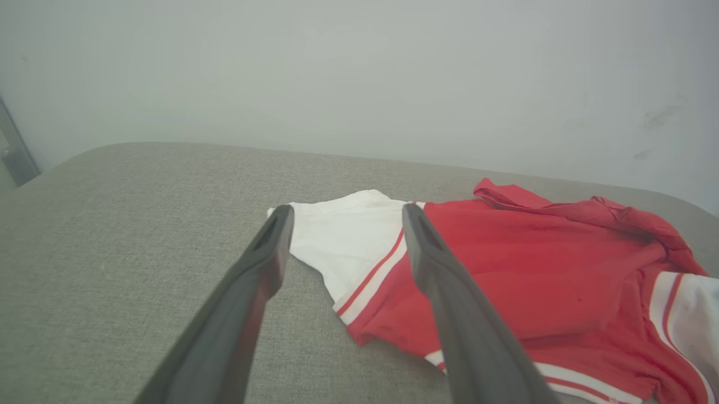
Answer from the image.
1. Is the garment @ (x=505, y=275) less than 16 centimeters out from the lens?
No.
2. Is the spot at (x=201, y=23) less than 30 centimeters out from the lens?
No.
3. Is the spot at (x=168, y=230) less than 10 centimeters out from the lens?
No.
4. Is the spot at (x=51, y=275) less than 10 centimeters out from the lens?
No.
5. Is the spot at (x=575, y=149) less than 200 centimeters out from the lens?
Yes.
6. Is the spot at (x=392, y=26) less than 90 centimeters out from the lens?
Yes.
